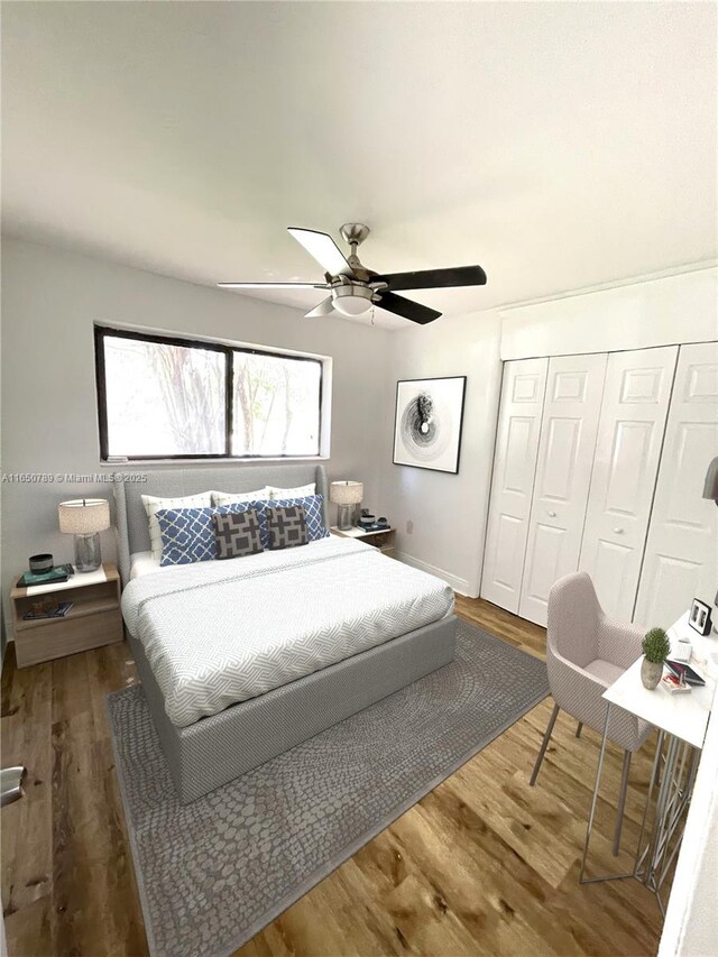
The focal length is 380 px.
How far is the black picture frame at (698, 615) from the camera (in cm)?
166.3
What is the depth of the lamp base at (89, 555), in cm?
267.2
